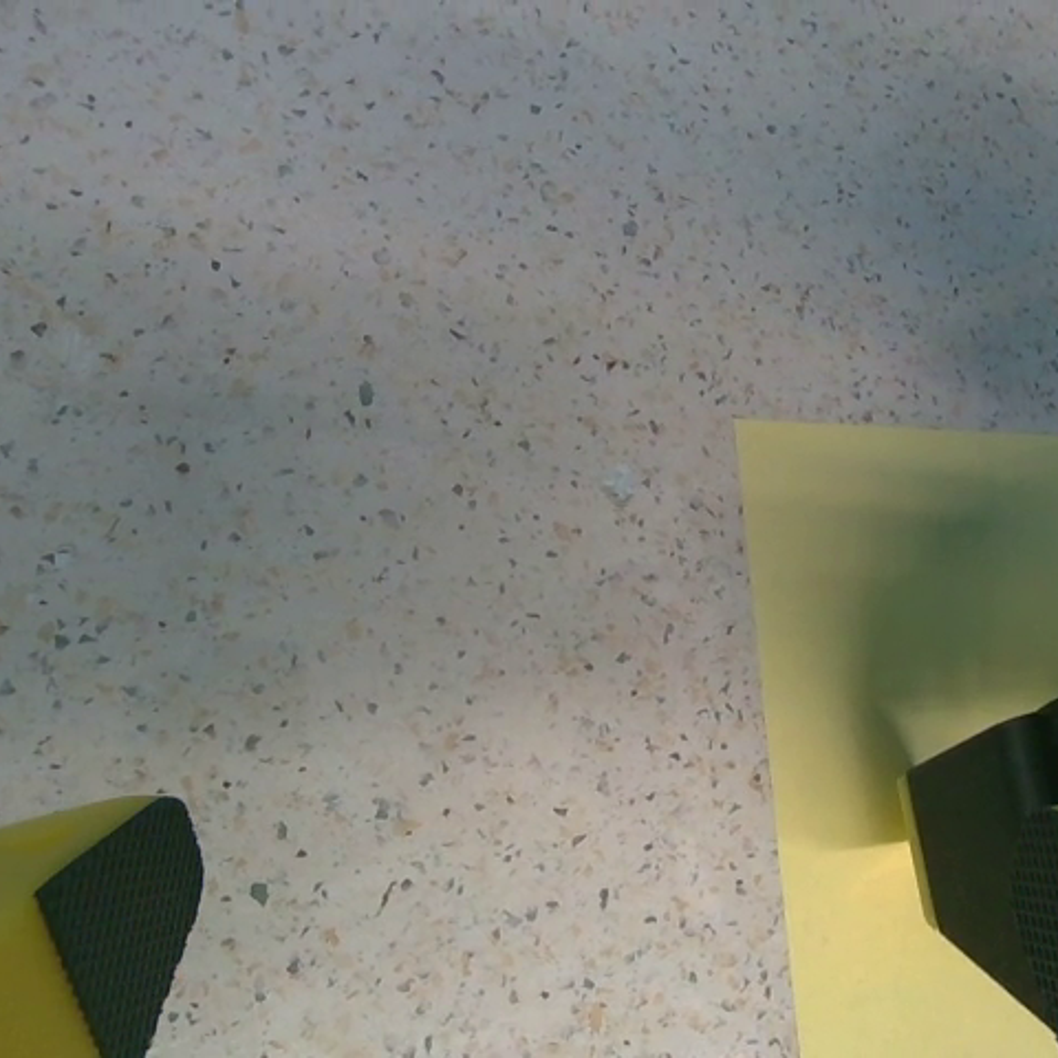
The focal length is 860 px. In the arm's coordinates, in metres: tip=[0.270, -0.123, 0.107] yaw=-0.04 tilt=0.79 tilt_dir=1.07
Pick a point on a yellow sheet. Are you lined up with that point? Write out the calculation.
Yellow sheet: pixel (990, 554)
Where the gripper would land if lowered vertically: (418, 780)
Offset right in the image ≈ 0.168 m
Offset up in the image ≈ 0.062 m
Image right, in the arm's axes = (cos(yaw), sin(yaw)) = (cos(-0.04), sin(-0.04)) = (0.999, -0.040)
Image up, in the arm's axes = (-sin(yaw), cos(yaw)) = (0.040, 0.999)
Move = offset right × image right + offset up × image up = 0.168 × (0.999, -0.040) + 0.062 × (0.040, 0.999) = (0.170, 0.055) m
Goal = tip + move = (0.270, -0.123) + (0.170, 0.055) = (0.440, -0.068) m
Distance to move = √(0.170² + 0.055²) = 0.179 m
Lined up (within 0.02 m)? 0.179 ≥ 0.02, so no
